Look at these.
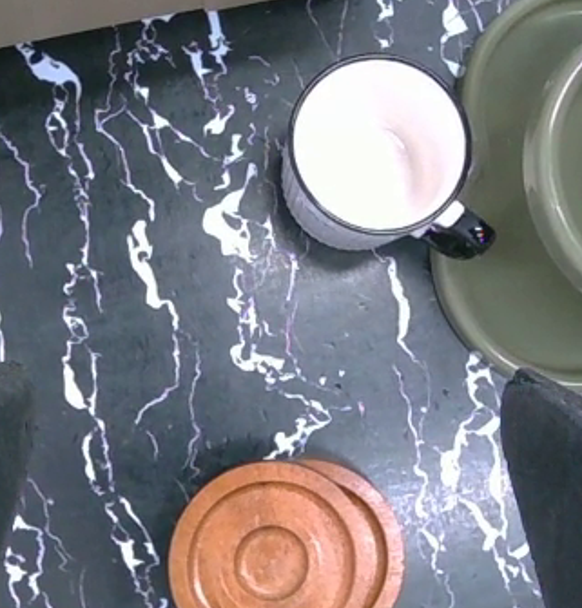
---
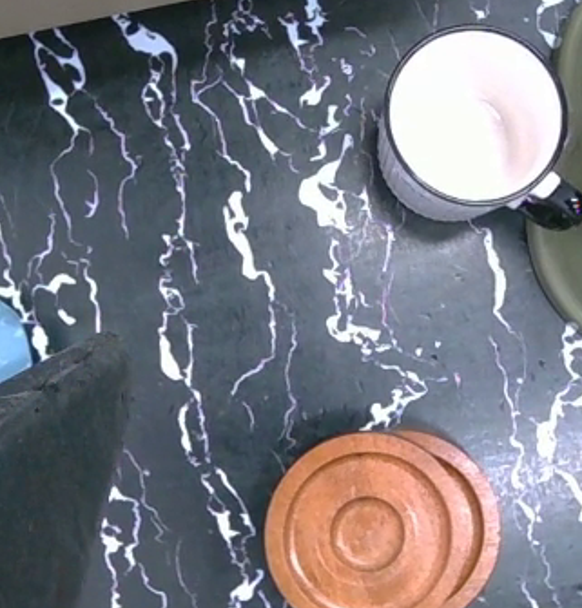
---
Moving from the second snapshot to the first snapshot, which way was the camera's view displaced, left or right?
Right

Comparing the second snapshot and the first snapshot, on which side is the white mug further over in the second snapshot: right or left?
Right

